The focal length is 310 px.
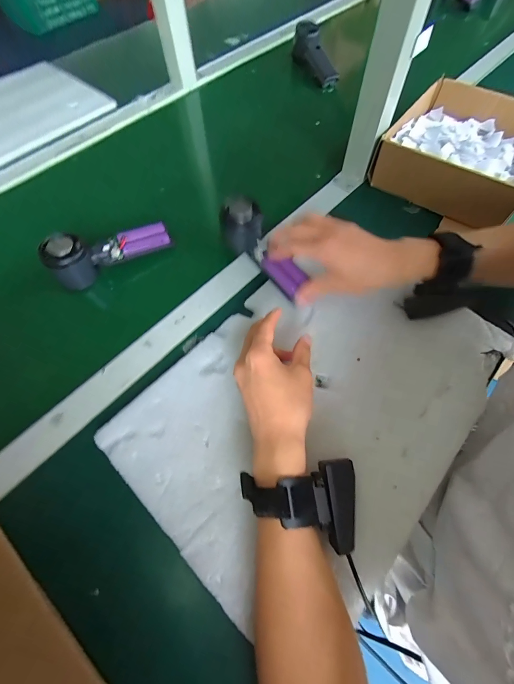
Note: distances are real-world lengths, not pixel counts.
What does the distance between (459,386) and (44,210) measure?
0.920 meters

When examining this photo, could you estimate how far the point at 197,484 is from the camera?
29.6 centimetres

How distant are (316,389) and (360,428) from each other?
0.060 m

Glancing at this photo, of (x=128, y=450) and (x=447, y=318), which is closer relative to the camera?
(x=128, y=450)

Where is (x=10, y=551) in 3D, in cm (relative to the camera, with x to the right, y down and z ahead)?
(-21.9, 18.6, 27.2)

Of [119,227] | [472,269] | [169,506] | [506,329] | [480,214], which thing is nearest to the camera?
[169,506]

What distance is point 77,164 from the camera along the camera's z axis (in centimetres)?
66.8

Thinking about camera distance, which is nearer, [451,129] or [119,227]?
[451,129]

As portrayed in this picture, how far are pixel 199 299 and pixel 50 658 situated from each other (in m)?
0.353

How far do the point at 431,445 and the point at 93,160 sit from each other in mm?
797

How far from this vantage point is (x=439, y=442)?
1.007ft

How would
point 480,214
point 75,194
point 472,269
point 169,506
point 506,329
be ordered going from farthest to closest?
point 75,194 > point 480,214 > point 506,329 > point 472,269 > point 169,506

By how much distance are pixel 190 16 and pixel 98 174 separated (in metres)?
1.815

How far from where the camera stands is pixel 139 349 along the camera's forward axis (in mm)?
373

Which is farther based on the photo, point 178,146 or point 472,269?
point 178,146

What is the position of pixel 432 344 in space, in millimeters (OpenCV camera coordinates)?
(201, 3, 352)

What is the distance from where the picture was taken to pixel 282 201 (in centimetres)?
104.8

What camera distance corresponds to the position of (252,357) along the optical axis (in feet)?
0.916

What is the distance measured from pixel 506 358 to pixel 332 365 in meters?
0.204

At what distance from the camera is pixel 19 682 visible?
0.227 metres

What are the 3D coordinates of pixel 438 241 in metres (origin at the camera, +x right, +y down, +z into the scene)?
(0.190, -0.105, 0.320)

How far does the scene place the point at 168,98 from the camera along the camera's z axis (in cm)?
61.3

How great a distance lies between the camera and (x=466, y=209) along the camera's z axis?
434 millimetres
